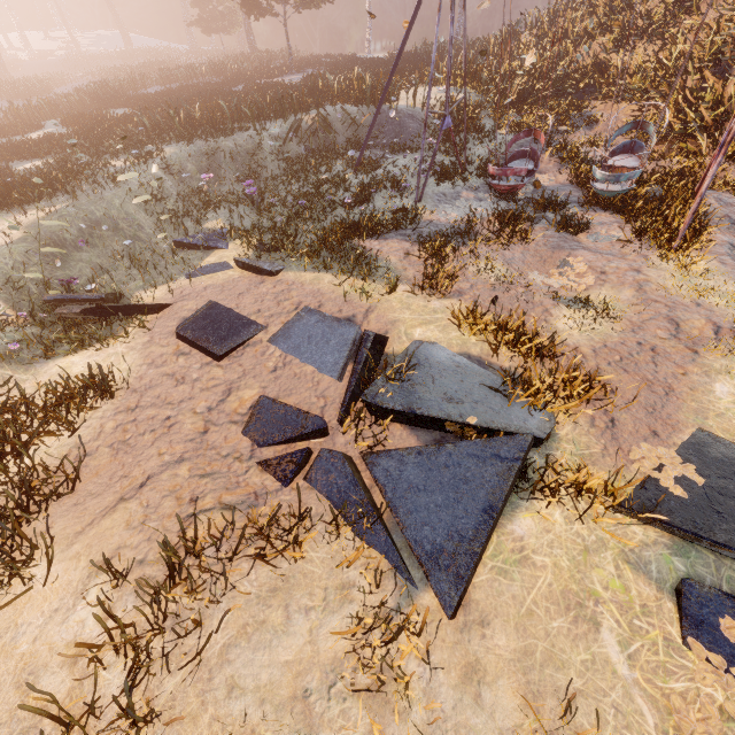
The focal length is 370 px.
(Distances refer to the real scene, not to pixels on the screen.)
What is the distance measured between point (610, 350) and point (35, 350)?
9.60m

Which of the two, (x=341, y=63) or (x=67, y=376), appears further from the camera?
(x=341, y=63)

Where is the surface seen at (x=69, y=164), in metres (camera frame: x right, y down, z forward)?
(-9.34, -6.35, 11.52)

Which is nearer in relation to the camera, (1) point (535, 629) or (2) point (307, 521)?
(1) point (535, 629)

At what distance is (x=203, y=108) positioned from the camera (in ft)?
59.9

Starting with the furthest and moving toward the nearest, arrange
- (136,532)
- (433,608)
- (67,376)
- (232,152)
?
1. (232,152)
2. (67,376)
3. (136,532)
4. (433,608)

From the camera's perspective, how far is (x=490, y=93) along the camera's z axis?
1592 centimetres

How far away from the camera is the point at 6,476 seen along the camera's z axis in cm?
436

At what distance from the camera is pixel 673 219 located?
7.94 metres

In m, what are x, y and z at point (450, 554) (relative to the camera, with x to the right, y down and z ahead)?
(0.76, 1.71, 3.37)

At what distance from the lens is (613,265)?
7.24 metres

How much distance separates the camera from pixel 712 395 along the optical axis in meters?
4.77

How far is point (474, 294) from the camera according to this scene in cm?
689

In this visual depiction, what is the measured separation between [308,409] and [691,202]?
9.85 metres

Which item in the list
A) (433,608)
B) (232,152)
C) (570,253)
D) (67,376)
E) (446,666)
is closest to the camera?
(446,666)

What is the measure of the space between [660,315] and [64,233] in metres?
12.5

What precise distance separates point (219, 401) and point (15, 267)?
6.14 m

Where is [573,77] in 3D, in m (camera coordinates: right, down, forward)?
(9.48, -13.34, 16.91)

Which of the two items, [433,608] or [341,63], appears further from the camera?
[341,63]

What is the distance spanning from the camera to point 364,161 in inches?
492

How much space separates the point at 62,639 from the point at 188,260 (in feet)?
25.4

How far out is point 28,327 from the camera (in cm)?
683

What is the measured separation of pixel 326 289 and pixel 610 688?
263 inches
